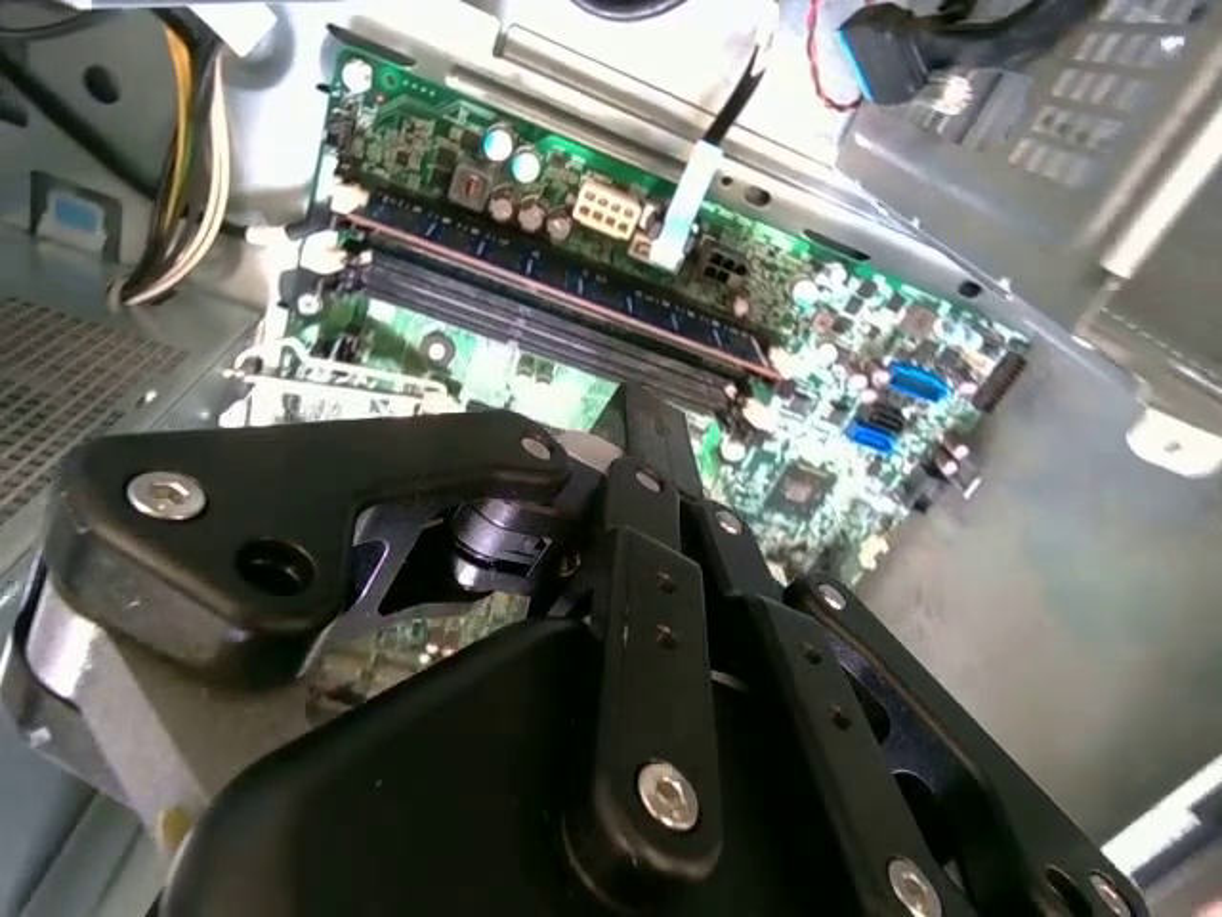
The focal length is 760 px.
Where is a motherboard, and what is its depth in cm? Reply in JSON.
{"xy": [531, 247], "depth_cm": 23.1}
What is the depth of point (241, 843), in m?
0.051
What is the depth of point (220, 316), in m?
0.247
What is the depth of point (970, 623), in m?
0.262
